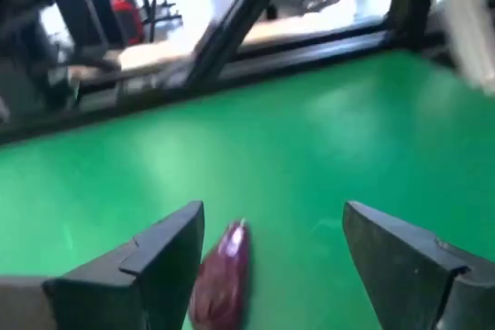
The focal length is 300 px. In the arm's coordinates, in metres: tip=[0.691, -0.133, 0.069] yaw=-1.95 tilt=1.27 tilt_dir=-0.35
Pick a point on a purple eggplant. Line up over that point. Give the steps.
Purple eggplant: at (220, 289)
Going straight down, the gripper lands at: (279, 290)
Error right in the image ≈ -0.025 m
Error up in the image ≈ -0.009 m
Image right, in the arm's axes = (cos(yaw), sin(yaw)) = (cos(-1.95), sin(-1.95)) = (-0.370, -0.929)
Image up, in the arm's axes = (-sin(yaw), cos(yaw)) = (0.929, -0.370)
Move = error right · image right + error up · image up = -0.025 · (-0.370, -0.929) + (-0.009) · (0.929, -0.370) = (0.001, 0.027) m
New position = tip + move = (0.691, -0.133) + (0.001, 0.027) = (0.692, -0.106) m
Distance to move = √(0.001² + 0.027²) = 0.027 m
Lined up to begin with (within 0.02 m)? 0.027 ≥ 0.02, so no
